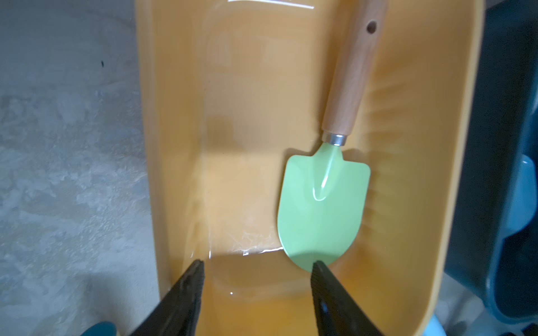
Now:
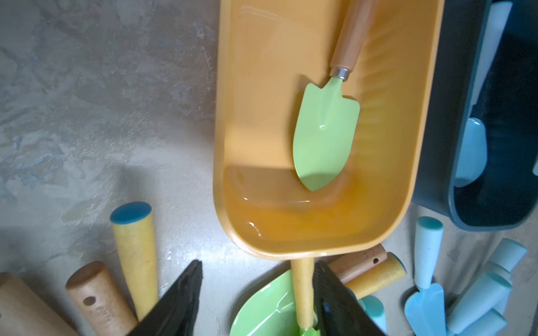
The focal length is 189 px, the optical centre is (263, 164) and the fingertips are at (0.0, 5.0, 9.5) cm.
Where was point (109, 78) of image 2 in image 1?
[59, 186]
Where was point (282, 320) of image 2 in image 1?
out of view
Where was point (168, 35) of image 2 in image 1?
[122, 126]
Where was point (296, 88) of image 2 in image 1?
[281, 160]
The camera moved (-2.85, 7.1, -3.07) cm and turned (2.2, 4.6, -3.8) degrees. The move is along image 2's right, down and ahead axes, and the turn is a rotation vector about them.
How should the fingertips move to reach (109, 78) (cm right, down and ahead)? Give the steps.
Same point in image 1: (59, 186)
Lens distortion: small
With the camera's turn undone = (59, 186) rotated by (-2.2, -4.6, 3.8) degrees = (21, 180)
Disparity in y = 180 − 78 = 102 px
Pixels from centre = 180 − 164 = 16 px
Depth = (focal length × move down − pixels from centre × move ahead) / disparity = (189 × 7.1 − 16 × (-3.07)) / 102 = (1341.9 − (-49.12)) / 102 = 1391.02 / 102 = 13.6 cm
Right of the camera ≈ -11.2 cm
Down from the camera ≈ -5.8 cm
Offset = (right, down, depth) − fingertips = (-11.2, -5.8, 13.6) − (0.0, 5.0, 9.5) = (-11.2, -10.8, 4.1) cm
Would the fingertips close on that exact spot? no
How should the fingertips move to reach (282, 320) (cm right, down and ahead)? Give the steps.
Same point in image 1: out of view, so can't triangulate
Estimated depth ≈ 20.6 cm
Right of the camera ≈ 2.1 cm
Down from the camera ≈ 16.0 cm
Offset = (right, down, depth) − fingertips = (2.1, 16.0, 20.6) − (0.0, 5.0, 9.5) = (2.1, 11.0, 11.1) cm
Would the fingertips close on that exact spot? no
